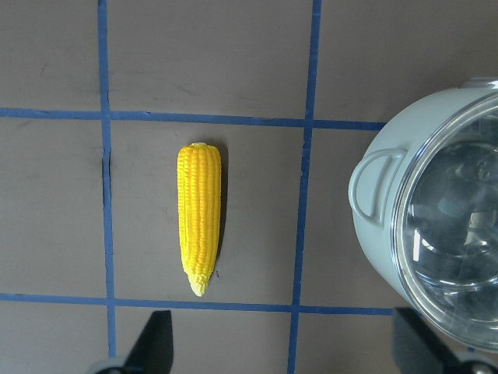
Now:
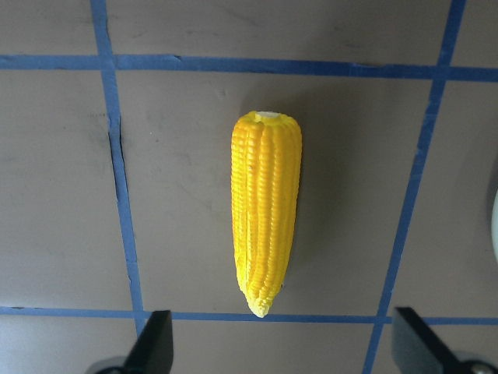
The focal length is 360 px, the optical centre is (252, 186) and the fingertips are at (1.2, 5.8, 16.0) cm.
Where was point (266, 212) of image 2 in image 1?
[197, 203]
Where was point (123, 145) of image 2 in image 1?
[110, 167]
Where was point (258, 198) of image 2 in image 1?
[191, 194]
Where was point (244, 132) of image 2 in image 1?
[183, 152]
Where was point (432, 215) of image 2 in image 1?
[319, 219]
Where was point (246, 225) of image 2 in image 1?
[184, 214]
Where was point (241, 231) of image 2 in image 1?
[182, 219]
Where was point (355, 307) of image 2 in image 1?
[275, 296]
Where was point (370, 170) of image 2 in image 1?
[272, 186]
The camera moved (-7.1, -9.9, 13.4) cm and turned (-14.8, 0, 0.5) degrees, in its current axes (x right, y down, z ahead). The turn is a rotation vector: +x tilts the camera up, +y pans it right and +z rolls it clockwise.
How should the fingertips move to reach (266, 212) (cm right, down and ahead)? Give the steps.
In image 1: (197, 203)
Lens distortion: small
With the camera's turn undone = (197, 203) rotated by (14.8, 0, -0.5) degrees = (196, 109)
Parallax in y = 109 - 212 = -103 px
Pixels from centre = 109 - 186 = -77 px
Depth = (focal length · move down - pixels from centre · move ahead) / parallax = (360 · (-9.9) - (-77) · 13.4) / (-103) = (-3564 - (-1031.8)) / (-103) = -2532.2 / (-103) = 24.6 cm
Right of the camera = (x - centre x) · depth / focal length = (266 - 252) · 24.6 / 360 = 1.0 cm
Down from the camera = (y - centre y) · depth / focal length = (212 - 186) · 24.6 / 360 = 1.8 cm
Offset = (right, down, depth) - fingertips = (1.0, 1.8, 24.6) - (1.2, 5.8, 16.0) = (-0.2, -4.0, 8.6) cm
If I closed now, would that point be between the fingertips? no
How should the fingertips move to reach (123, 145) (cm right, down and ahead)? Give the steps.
In image 1: (110, 167)
Lens distortion: small
With the camera's turn undone = (110, 167) rotated by (14.8, 0, -0.5) degrees = (103, 72)
Parallax in y = 72 - 145 = -73 px
Pixels from centre = 72 - 186 = -114 px
Depth = (focal length · move down - pixels from centre · move ahead) / parallax = (360 · (-9.9) - (-114) · 13.4) / (-73) = (-3564 - (-1527.6)) / (-73) = -2036.4 / (-73) = 27.9 cm
Right of the camera = (x - centre x) · depth / focal length = (123 - 252) · 27.9 / 360 = -10.0 cm
Down from the camera = (y - centre y) · depth / focal length = (145 - 186) · 27.9 / 360 = -3.2 cm
Offset = (right, down, depth) - fingertips = (-10.0, -3.2, 27.9) - (1.2, 5.8, 16.0) = (-11.2, -9.0, 11.9) cm
If I closed now, would that point be between the fingertips? no
